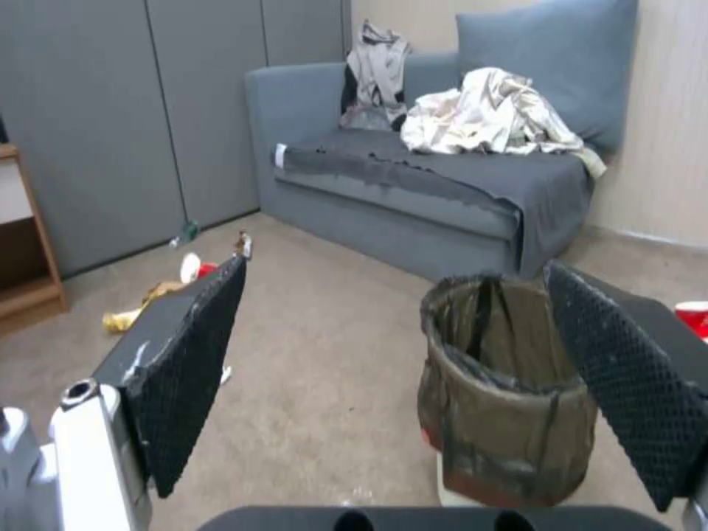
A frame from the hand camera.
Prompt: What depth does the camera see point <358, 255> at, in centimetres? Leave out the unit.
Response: 144.8

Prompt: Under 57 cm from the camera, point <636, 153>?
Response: no

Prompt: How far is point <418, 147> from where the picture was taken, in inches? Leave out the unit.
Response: 51.7

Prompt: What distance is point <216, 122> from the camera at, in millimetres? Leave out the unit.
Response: 1769

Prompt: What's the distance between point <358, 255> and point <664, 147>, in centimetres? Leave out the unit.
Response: 114.0

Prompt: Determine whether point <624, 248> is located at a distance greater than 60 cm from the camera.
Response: yes

